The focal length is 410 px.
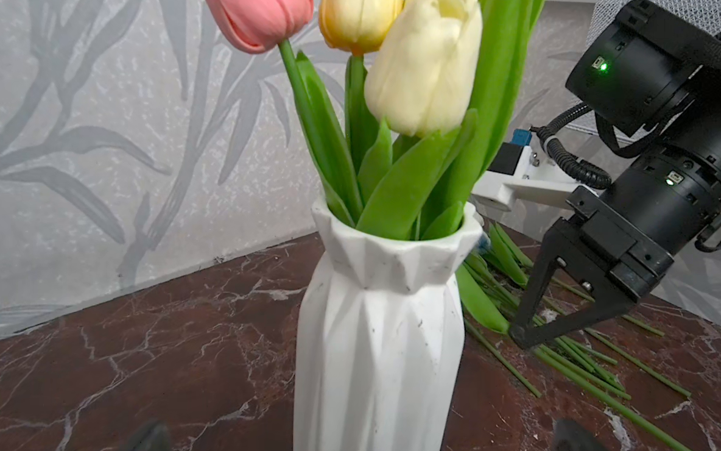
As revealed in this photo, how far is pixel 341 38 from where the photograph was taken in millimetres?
155

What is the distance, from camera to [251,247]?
2.087 ft

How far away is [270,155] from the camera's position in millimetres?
608

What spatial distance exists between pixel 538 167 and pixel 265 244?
0.445m

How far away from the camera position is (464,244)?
157 mm

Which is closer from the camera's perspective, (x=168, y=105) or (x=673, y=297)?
(x=168, y=105)

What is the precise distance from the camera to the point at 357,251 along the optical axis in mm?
150

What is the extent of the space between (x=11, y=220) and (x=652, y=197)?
566 millimetres

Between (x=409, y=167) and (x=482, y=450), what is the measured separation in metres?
0.312

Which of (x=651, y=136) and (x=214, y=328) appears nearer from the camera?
(x=651, y=136)

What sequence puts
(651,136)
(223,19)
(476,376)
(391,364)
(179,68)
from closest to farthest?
(223,19) < (391,364) < (651,136) < (476,376) < (179,68)

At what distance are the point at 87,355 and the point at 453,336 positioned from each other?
0.393 m

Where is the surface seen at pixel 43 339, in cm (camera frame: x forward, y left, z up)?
(42.0, 32.2, -10.7)

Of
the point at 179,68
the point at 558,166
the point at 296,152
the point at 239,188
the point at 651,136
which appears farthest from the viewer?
the point at 296,152

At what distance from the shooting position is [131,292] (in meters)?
0.520

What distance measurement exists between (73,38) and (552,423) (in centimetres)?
58.4

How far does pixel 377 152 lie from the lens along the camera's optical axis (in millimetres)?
138

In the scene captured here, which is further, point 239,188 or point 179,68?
point 239,188

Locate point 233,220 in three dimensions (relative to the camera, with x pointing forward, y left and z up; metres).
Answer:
(0.604, 0.186, 0.007)

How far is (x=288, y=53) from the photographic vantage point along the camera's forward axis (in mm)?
149

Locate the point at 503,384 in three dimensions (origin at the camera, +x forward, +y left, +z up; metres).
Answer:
(0.424, -0.147, -0.151)

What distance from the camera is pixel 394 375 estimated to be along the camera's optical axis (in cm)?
16.2

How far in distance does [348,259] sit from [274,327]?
0.337 m
